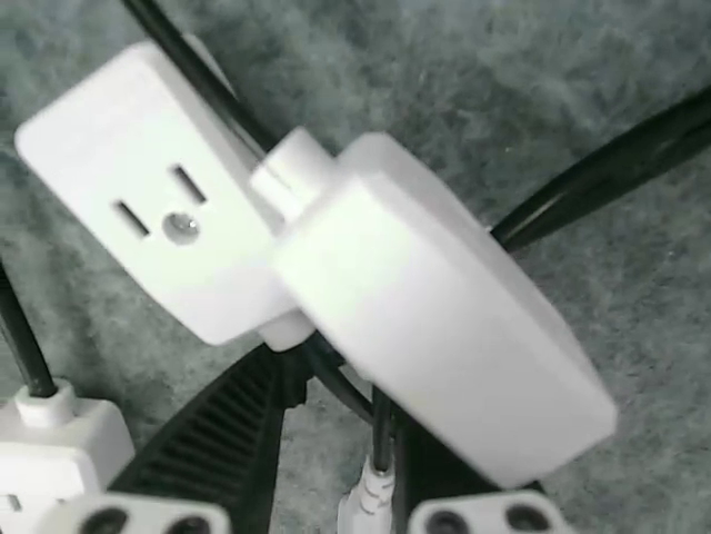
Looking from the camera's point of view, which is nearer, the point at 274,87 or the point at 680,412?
the point at 274,87

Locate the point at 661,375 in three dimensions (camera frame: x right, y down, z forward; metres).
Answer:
(0.067, 0.025, 0.115)

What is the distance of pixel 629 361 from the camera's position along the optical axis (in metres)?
0.11

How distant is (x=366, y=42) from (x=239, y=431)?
2.87 inches

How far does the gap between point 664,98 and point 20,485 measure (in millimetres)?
157

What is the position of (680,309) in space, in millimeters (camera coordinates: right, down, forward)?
(66, 9, 107)

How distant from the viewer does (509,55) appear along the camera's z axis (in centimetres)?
8.4

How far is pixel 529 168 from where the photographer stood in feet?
0.32

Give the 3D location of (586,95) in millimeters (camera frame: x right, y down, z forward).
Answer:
(38, -30, 87)

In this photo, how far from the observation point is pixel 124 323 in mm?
115

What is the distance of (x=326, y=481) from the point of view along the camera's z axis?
0.463 feet

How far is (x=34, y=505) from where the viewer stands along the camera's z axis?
0.12 m

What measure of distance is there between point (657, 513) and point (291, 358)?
112mm

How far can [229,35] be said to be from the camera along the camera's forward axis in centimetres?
8.5

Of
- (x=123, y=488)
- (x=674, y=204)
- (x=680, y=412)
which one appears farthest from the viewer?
(x=680, y=412)

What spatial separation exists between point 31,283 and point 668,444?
15.5 cm

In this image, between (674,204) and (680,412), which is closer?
(674,204)

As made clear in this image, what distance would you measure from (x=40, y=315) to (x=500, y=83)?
0.11m

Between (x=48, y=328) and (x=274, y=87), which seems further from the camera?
(x=48, y=328)

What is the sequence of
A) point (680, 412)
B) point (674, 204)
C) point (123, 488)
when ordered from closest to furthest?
1. point (123, 488)
2. point (674, 204)
3. point (680, 412)

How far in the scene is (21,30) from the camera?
0.276 ft

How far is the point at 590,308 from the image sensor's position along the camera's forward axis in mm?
108

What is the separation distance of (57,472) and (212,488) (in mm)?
55
